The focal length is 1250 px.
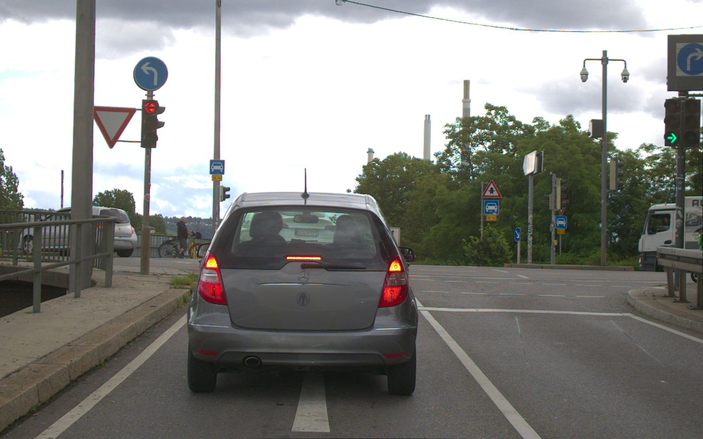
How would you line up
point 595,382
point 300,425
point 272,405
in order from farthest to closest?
point 595,382
point 272,405
point 300,425

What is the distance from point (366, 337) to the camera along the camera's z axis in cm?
906

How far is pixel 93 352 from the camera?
10480 mm

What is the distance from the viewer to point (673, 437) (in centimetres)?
827

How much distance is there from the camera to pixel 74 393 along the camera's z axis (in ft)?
30.8

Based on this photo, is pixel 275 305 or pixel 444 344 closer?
pixel 275 305

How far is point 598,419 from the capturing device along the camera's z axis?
899 centimetres

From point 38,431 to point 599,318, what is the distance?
11.4 m

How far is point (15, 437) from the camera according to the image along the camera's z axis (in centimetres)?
764

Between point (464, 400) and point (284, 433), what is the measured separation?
6.61ft

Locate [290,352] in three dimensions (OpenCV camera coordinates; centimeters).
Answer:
(-42, 97, 891)

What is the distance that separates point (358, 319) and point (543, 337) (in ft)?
19.5

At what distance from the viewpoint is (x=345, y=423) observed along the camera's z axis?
8.49 m

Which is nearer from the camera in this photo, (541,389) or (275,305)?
(275,305)

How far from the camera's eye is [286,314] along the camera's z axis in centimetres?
909

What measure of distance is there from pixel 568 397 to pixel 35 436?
14.0 ft

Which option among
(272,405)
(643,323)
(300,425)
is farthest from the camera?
(643,323)

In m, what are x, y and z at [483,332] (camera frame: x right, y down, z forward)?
(1.61, 1.40, 15.01)

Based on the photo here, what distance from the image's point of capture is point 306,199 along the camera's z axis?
9480 mm

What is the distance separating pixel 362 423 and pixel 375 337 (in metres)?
0.74

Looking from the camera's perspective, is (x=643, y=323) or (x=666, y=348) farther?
(x=643, y=323)

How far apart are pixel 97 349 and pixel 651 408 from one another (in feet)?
15.2

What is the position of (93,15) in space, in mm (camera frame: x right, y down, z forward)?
(-3805, -2948, 18655)
